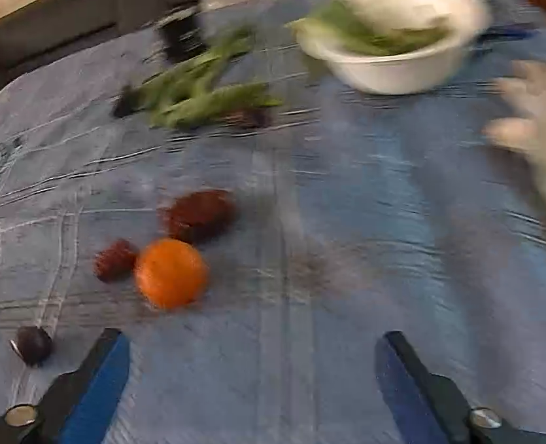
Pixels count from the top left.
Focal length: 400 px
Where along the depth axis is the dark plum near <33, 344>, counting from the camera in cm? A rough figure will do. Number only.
20

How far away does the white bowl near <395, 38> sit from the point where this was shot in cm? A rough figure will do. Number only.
30

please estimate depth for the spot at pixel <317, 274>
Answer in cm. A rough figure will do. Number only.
20

